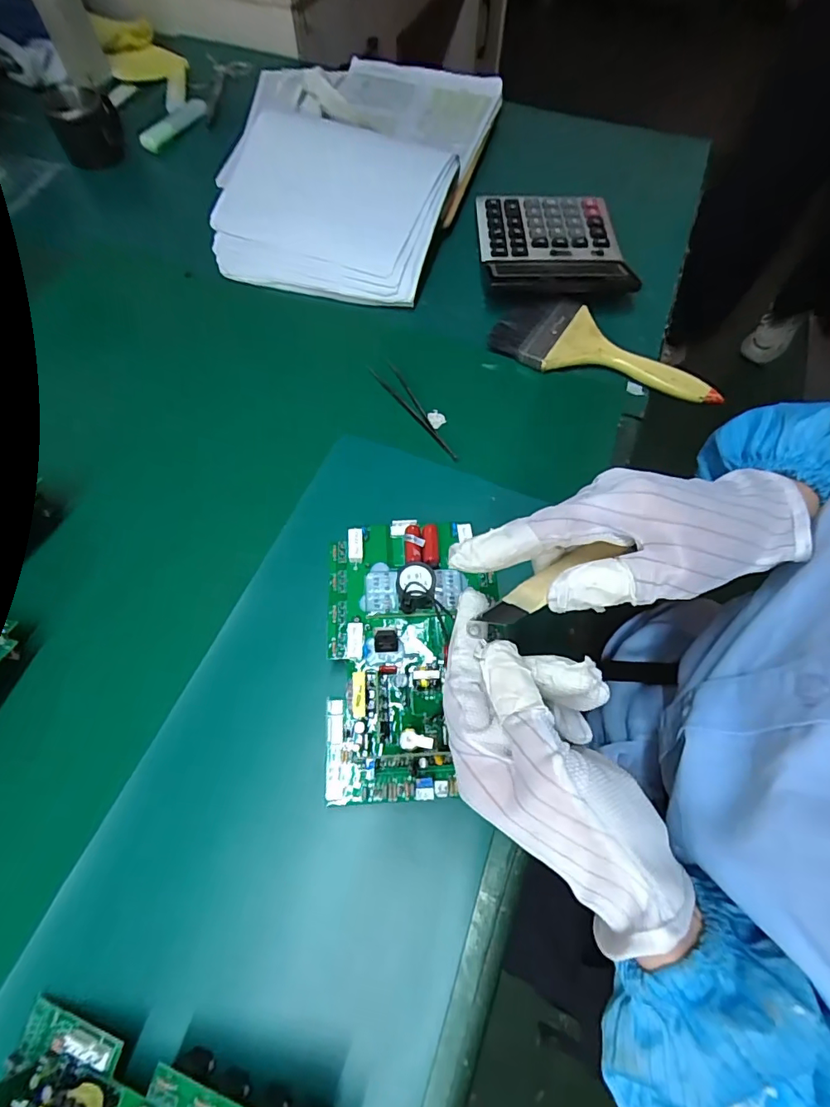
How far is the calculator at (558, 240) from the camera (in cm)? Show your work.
Endpoints: (485, 281), (641, 281)
True size ≈ 16.1 cm
Size in pixels = 641 - 485 = 156 px
Focal length ≈ 490 px
Depth = focal length × true size / size in pixels = 490 × 16.1 / 156 = 50.6 cm
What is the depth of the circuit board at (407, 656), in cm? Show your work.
Endpoints: (412, 519), (407, 802)
True size ≈ 17.8 cm
Size in pixels = √((412 - 407)² + (802 - 519)²) = 283 px
Depth = focal length × true size / size in pixels = 490 × 17.8 / 283 = 30.8 cm
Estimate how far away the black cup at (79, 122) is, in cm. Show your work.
Endpoints: (84, 87), (84, 170)
True size ≈ 10.3 cm
Size in pixels = 170 - 87 = 83 px
Depth = focal length × true size / size in pixels = 490 × 10.3 / 83 = 60.8 cm
